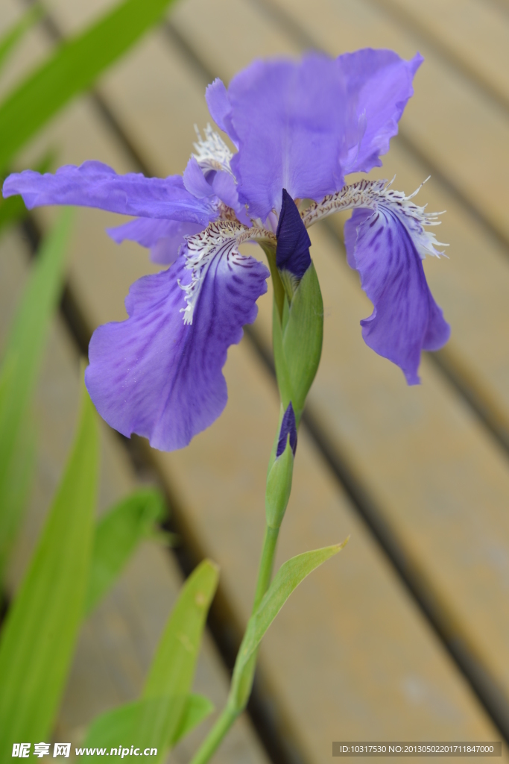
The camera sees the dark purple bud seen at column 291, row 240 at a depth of 281mm.
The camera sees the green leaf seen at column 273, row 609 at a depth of 292mm.
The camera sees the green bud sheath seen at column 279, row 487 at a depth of 295mm.
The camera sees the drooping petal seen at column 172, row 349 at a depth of 281mm.
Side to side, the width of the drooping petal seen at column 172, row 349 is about 31mm.
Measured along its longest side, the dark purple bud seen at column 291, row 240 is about 22mm.
